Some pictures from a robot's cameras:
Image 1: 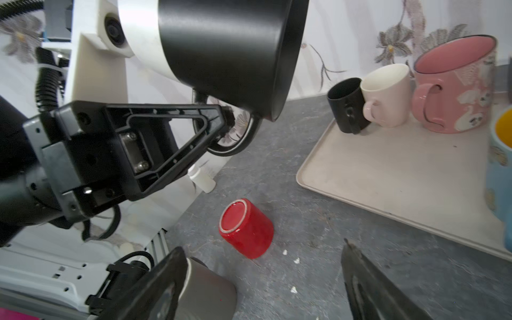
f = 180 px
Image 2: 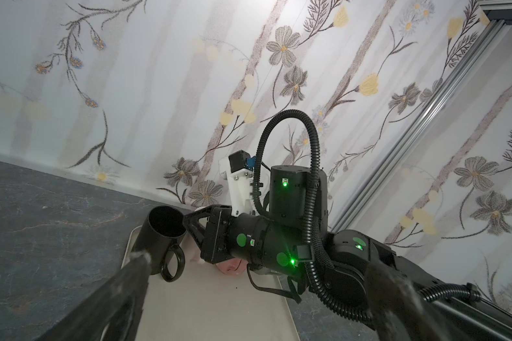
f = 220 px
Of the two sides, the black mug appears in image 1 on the right.
